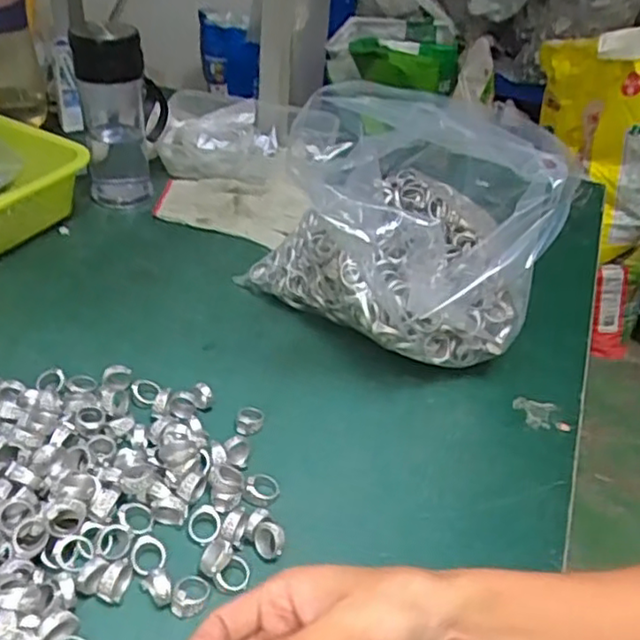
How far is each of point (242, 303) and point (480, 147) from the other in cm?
26.0

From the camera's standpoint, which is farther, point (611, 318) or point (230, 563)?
point (611, 318)

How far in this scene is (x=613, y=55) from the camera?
1.515 meters

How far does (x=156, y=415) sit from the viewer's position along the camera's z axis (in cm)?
49.2

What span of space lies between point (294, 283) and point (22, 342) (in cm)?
24.0

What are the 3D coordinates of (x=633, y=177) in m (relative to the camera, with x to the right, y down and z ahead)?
(0.750, -0.342, 1.574)

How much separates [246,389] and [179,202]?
0.315 meters

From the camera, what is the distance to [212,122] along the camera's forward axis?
85.0 cm

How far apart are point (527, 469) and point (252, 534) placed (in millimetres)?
209

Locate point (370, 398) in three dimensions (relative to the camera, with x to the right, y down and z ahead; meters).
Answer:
(0.041, 0.063, 0.530)

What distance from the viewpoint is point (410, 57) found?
2047 mm

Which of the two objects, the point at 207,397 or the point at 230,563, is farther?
the point at 207,397

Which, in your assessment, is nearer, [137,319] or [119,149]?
[137,319]

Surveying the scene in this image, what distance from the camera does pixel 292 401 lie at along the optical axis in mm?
517

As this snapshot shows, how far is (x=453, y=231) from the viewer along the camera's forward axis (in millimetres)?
601

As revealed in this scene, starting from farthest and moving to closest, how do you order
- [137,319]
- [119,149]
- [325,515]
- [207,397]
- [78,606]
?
[119,149] → [137,319] → [207,397] → [325,515] → [78,606]

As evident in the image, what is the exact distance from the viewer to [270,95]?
3.019 feet

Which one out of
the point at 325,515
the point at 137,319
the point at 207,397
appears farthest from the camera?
the point at 137,319

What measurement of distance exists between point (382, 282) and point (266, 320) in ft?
0.410

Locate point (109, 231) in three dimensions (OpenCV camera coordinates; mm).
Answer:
(-230, -97, 718)

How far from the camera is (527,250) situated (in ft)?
1.663

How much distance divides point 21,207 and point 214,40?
196.3 centimetres

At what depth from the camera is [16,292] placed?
60.8 centimetres
